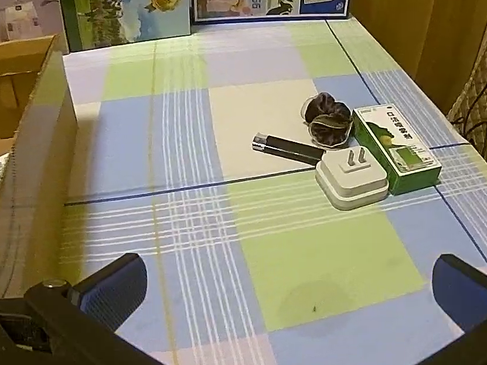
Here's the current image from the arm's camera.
Operator: To grasp the white charger, what opening width is needed?
Options: 27.0 centimeters | 3.4 centimeters | 6.7 centimeters | 13.5 centimeters
Robot: 6.7 centimeters
Operator: The green-white box located at (381, 127) — depth?
Options: 70.2 centimeters | 100.1 centimeters | 142.9 centimeters | 49.2 centimeters
Robot: 49.2 centimeters
Operator: Estimate depth: the white charger.
Options: 93.2 centimeters | 43.5 centimeters | 199.8 centimeters
Robot: 43.5 centimeters
